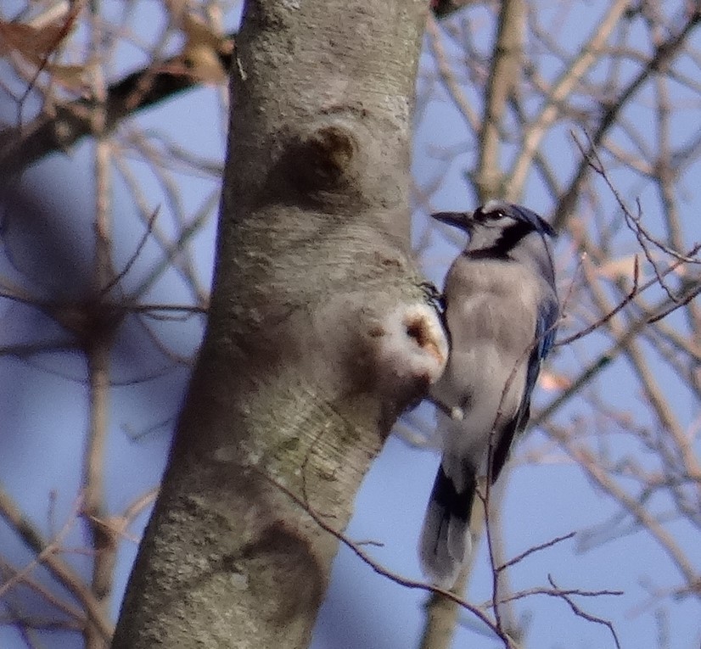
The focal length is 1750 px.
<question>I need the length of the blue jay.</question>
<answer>0.255 m</answer>
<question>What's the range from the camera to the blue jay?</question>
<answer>1.139 m</answer>
